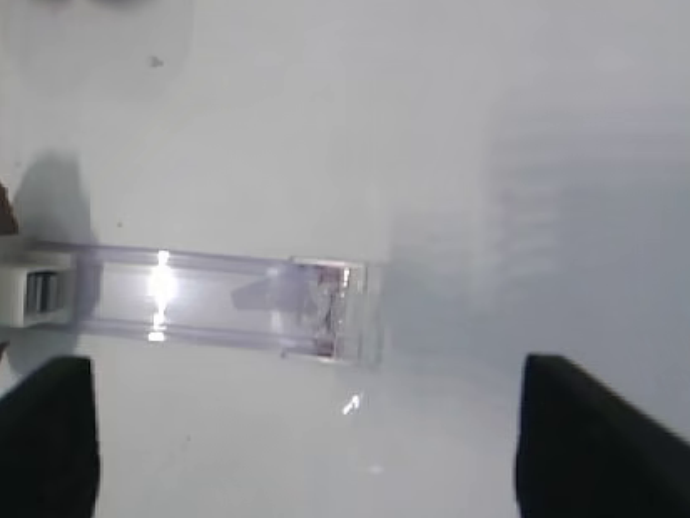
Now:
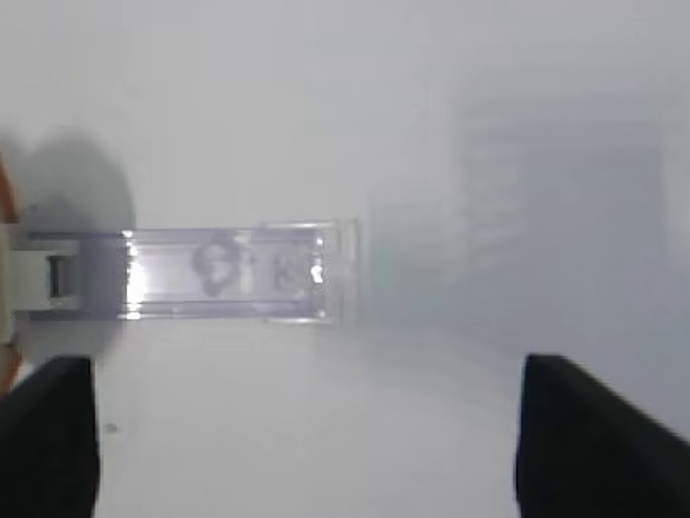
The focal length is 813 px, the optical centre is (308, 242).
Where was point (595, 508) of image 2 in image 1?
on the gripper
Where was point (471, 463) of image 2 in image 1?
[513, 124]
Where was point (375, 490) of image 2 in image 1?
[412, 144]
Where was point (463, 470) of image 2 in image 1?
[504, 130]
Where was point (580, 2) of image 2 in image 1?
out of view
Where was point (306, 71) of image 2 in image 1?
out of view
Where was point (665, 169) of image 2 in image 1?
out of view
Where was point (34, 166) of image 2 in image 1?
out of view
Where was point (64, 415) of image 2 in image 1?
on the gripper
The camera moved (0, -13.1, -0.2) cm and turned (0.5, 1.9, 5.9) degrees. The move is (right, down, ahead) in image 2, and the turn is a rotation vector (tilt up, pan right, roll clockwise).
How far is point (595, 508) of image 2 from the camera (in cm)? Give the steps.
Same point in image 1: it moves with the camera, so can't triangulate
Depth by eye ≈ 9.4 cm
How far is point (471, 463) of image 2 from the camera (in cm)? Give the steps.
Same point in image 1: (513, 124)
Lens distortion: small
With the camera's turn undone = (513, 124) rotated by (-0.5, -1.9, -5.9) degrees = (472, 113)
Disparity in y = 113 − 463 = -350 px
Pixels from centre = 113 − 242 = -129 px
Depth = (focal length × move down − pixels from centre × move ahead) / disparity = (813 × (-13.1) − (-129) × (-0.2)) / (-350) = (-10650.3 − 25.8) / (-350) = -10676.1 / (-350) = 30.5 cm
